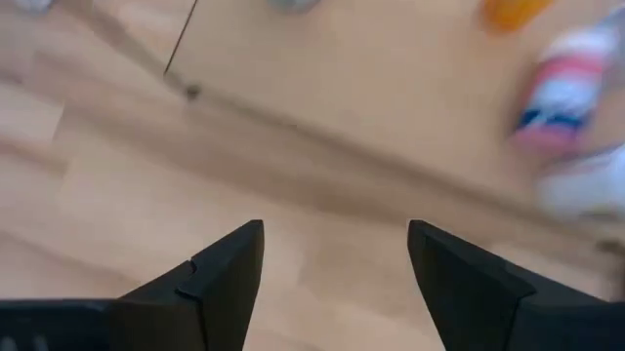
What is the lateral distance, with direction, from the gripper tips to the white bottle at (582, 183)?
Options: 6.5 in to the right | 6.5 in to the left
6.5 in to the right
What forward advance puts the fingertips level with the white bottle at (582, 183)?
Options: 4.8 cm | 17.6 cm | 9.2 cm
9.2 cm
